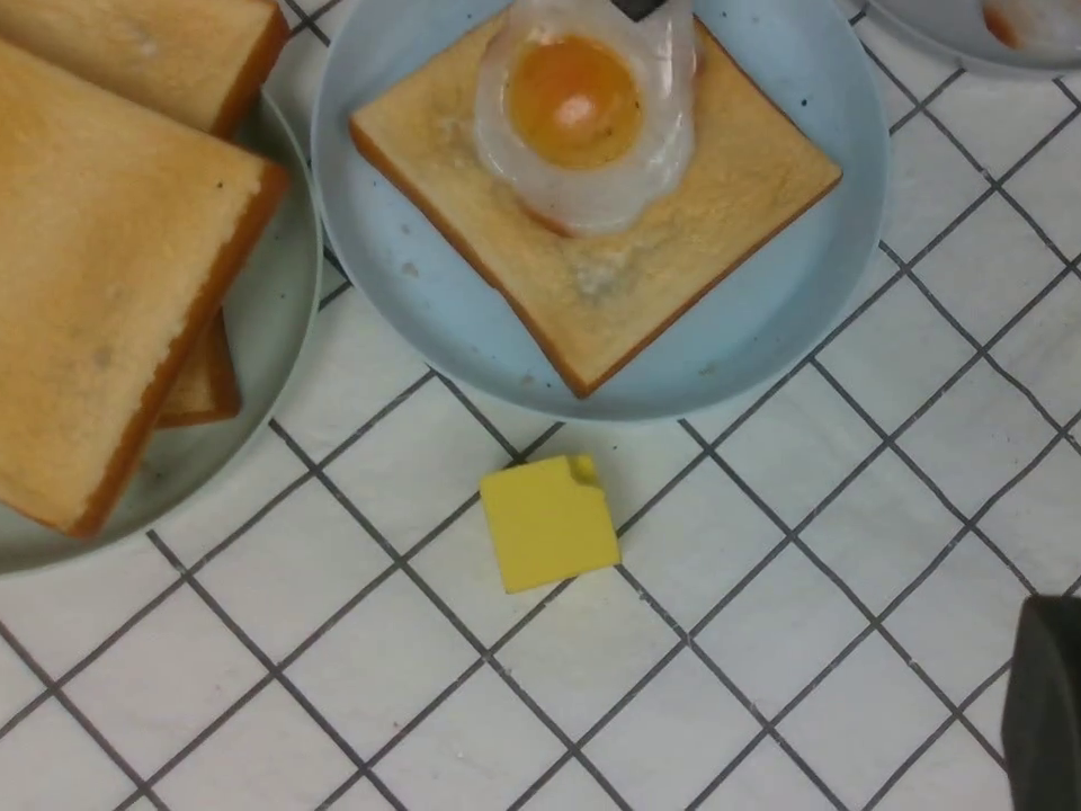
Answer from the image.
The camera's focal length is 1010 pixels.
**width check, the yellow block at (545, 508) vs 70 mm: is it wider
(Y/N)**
N.

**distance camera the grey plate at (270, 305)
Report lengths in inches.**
12.8 in.

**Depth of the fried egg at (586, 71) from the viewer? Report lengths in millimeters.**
310 mm.

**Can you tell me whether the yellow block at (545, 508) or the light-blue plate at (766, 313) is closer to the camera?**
The yellow block.

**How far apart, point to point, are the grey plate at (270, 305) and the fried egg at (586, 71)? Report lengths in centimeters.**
12.5 cm.

